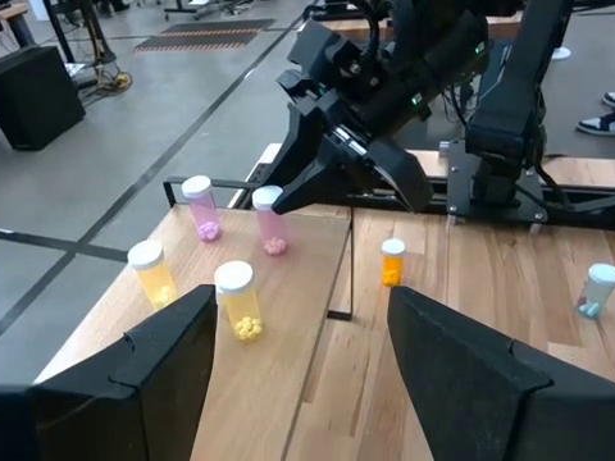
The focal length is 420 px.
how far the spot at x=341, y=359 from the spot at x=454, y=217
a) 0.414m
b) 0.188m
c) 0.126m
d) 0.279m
d) 0.279m

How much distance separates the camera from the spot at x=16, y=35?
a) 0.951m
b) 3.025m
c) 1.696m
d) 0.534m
b) 3.025m

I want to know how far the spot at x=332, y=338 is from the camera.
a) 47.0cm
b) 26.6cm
a) 47.0cm

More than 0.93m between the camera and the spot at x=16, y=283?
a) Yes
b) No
a) Yes

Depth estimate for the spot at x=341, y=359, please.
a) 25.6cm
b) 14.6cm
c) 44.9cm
c) 44.9cm

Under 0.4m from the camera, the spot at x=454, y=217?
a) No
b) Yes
a) No

